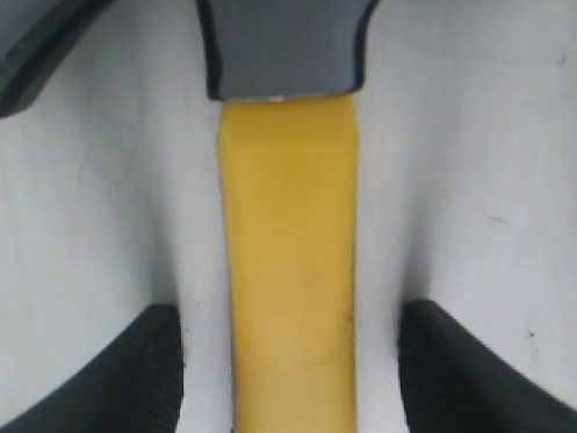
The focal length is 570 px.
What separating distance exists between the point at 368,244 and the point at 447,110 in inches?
1.22

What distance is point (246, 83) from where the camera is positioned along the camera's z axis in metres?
0.084

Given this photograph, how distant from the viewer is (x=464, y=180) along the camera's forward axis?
11.5 cm

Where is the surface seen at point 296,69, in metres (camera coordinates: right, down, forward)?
(0.001, -0.021, 0.082)

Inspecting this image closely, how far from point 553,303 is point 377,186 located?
0.149ft

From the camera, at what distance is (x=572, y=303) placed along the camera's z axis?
12.3cm

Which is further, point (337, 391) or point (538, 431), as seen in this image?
point (337, 391)

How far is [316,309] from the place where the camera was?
0.099m

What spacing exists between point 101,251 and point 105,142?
23mm

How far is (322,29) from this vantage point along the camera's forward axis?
7.8 centimetres

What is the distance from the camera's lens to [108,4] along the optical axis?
9.7 centimetres

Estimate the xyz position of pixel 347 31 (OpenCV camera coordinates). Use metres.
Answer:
(0.008, -0.026, 0.078)

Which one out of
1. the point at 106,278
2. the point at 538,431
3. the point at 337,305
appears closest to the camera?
the point at 538,431

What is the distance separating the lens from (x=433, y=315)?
0.358ft

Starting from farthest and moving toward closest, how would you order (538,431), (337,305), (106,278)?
(106,278) > (337,305) > (538,431)

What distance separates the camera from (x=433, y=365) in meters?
0.099

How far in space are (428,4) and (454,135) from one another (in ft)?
0.084

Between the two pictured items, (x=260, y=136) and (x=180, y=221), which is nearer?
(x=260, y=136)

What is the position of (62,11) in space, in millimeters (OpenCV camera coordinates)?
(-33, -30, 83)

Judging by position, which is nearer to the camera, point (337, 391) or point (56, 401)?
point (56, 401)

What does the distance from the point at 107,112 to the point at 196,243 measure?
0.032m

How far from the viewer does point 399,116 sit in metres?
0.112

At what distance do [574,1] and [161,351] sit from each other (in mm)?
99
